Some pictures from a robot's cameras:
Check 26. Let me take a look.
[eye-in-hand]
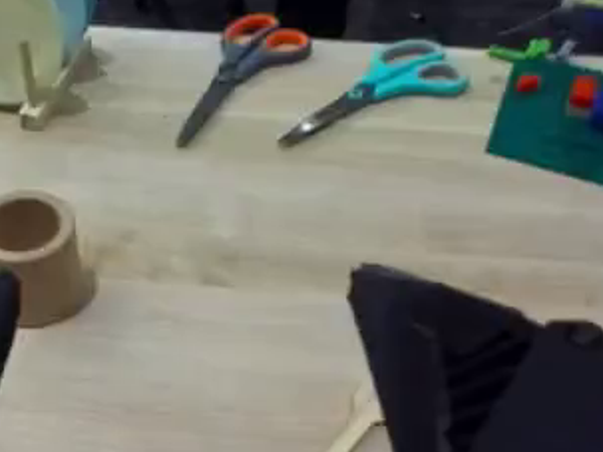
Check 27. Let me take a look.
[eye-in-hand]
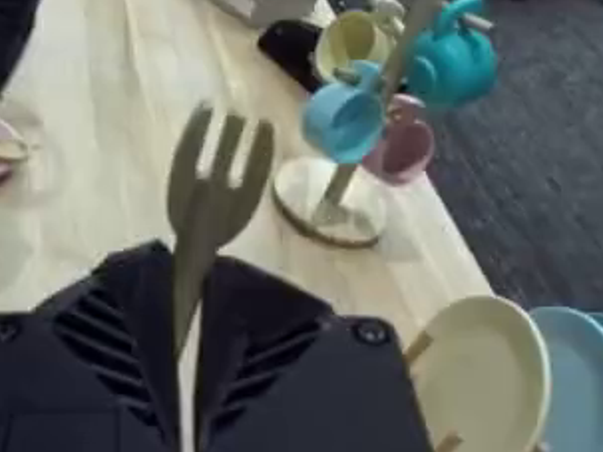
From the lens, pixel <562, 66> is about 336.1 centimetres away.
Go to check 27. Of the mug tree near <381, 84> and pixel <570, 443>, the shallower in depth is pixel <570, 443>.
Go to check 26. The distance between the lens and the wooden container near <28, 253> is 37.5 centimetres.
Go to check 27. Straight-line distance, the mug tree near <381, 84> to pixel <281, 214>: 12.6 centimetres.
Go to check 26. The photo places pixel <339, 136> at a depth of 58.1 centimetres.
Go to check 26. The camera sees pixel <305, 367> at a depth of 42.0 centimetres.
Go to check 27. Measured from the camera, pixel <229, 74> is 71.7 centimetres away.
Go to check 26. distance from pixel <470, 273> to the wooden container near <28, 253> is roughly 27.9 centimetres
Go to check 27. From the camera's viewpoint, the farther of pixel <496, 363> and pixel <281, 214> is pixel <281, 214>.
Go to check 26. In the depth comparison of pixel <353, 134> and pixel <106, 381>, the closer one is pixel <106, 381>.
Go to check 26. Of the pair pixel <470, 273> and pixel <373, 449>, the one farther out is pixel <470, 273>.
